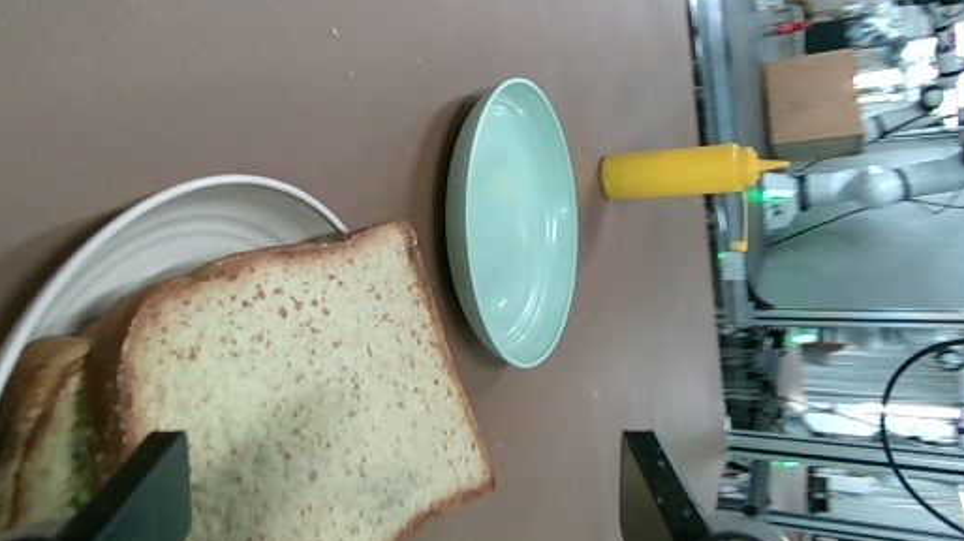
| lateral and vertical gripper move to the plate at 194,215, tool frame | left by 8 cm and up by 4 cm |
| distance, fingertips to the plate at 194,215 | 14 cm |
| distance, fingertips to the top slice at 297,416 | 8 cm |
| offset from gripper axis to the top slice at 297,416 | left by 4 cm and down by 2 cm |
